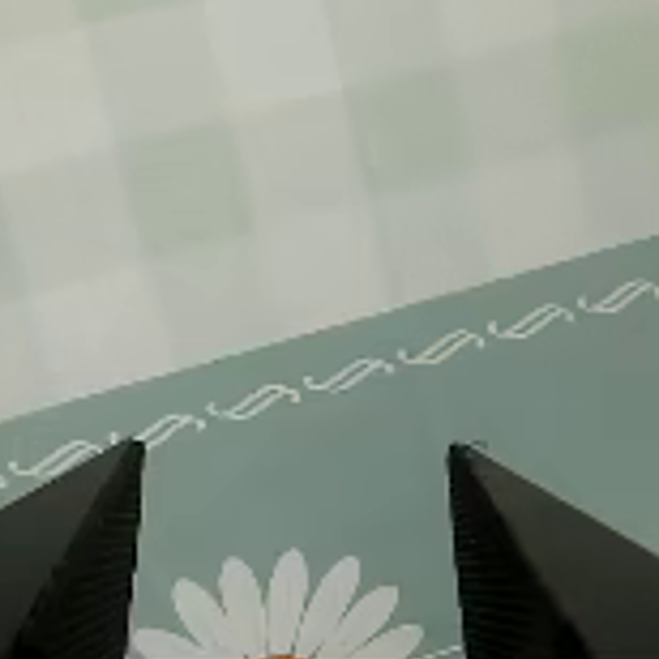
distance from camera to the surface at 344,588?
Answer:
37.3 cm.
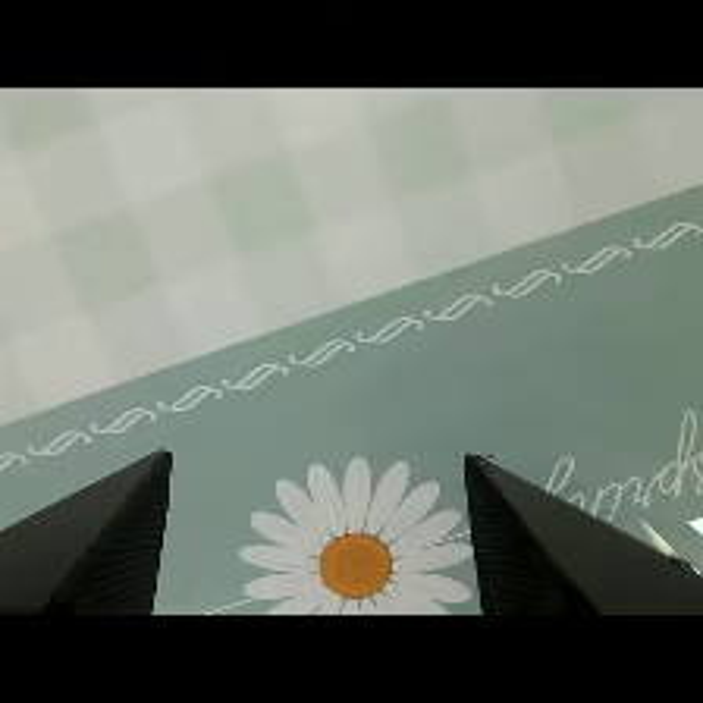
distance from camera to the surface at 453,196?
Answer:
35.3 cm.
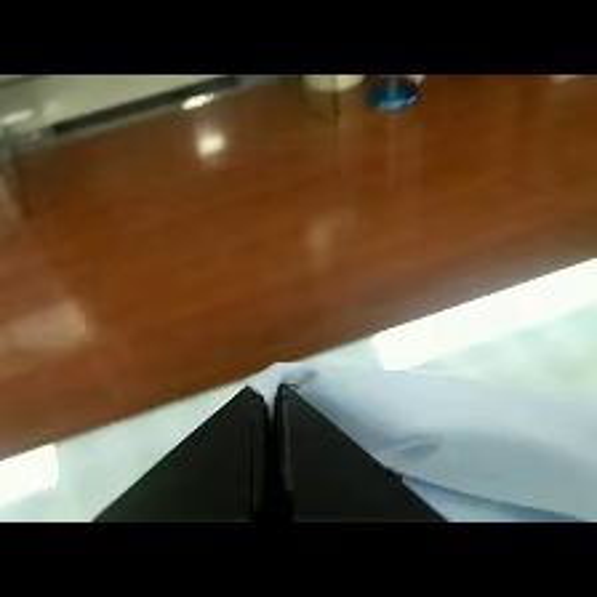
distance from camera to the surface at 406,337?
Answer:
89.0 cm.
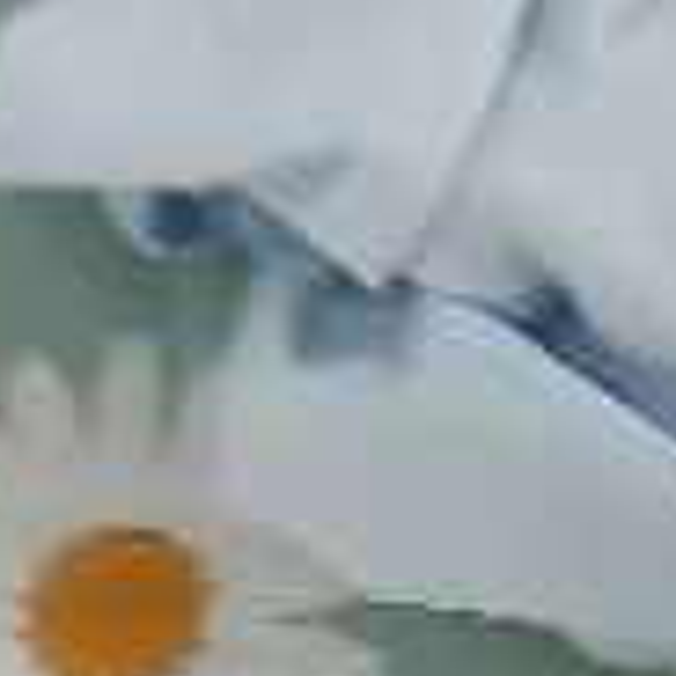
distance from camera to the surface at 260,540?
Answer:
37.5 cm.
